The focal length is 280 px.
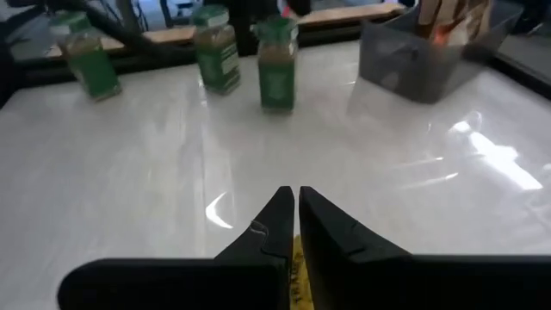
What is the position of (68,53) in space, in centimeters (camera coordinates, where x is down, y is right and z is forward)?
(-12.5, -25.8, 34.8)

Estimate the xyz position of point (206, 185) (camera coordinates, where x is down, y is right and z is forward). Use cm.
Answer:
(3.2, -6.8, 28.0)

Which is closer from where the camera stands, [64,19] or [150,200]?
[150,200]

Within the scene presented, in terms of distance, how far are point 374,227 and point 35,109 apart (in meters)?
0.471

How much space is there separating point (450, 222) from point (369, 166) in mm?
86

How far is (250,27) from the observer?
45.6 cm

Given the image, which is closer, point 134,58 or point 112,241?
point 112,241

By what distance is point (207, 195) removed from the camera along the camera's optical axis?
0.271 metres

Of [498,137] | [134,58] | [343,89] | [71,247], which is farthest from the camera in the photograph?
[134,58]

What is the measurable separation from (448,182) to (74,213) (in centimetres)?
35.8

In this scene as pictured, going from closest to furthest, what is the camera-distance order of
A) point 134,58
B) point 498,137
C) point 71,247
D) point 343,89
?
point 71,247
point 498,137
point 343,89
point 134,58

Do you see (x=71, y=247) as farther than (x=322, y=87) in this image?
No

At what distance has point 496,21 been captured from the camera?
15.42 inches

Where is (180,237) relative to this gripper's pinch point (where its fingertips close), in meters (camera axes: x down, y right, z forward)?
(0.053, -0.091, 0.130)

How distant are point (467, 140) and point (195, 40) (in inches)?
13.60

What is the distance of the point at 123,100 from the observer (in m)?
0.403

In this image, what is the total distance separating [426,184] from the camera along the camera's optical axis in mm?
270

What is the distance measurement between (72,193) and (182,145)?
4.62 inches

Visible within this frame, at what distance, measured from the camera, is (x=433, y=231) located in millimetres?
234

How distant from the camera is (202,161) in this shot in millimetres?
305

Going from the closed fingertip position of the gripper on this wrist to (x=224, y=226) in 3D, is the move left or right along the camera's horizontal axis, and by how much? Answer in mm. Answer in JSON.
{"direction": "left", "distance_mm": 54}

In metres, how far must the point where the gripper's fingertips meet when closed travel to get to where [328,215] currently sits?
0.031

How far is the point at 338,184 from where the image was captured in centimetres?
27.4

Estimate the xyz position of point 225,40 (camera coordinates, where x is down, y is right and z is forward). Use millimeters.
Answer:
(-142, -62, 353)

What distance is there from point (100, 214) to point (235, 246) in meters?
0.252

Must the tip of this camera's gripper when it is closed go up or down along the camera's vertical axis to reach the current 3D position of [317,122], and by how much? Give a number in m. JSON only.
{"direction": "up", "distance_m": 0.056}

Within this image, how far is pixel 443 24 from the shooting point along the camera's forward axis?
1.130ft
